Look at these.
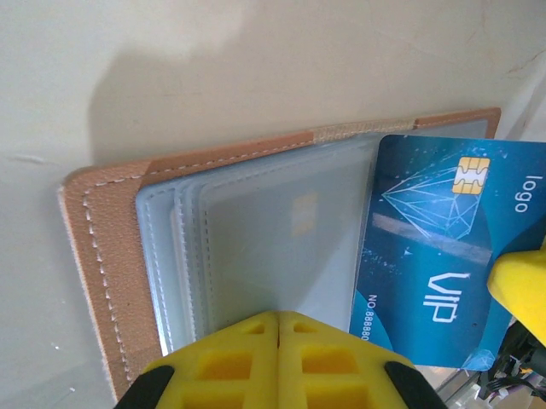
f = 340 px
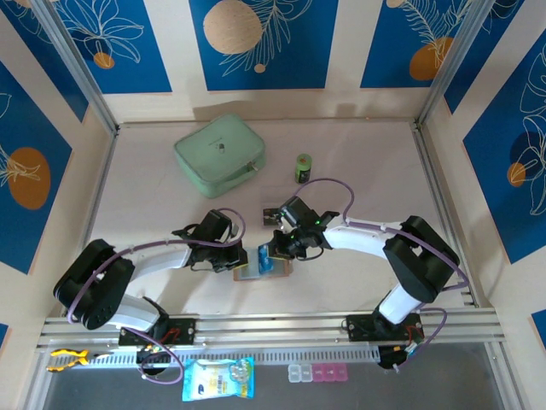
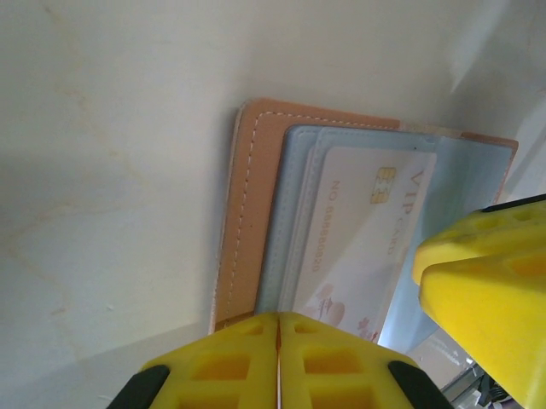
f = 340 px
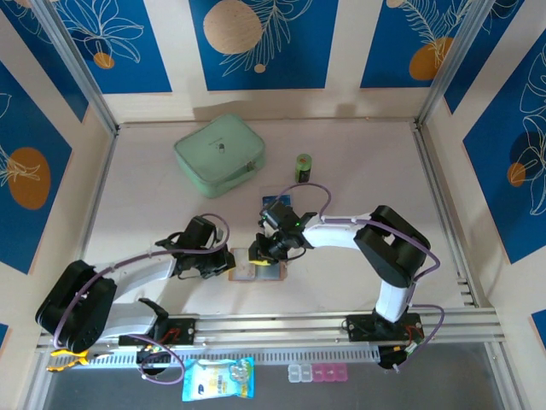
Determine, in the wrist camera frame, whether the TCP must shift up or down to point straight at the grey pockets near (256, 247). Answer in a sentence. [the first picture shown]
To face the grey pockets near (256, 247) head-on, the arm should shift in its camera frame up.
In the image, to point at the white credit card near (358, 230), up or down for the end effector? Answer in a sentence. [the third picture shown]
Aiming the end effector at the white credit card near (358, 230) requires, in the camera image, a move up.
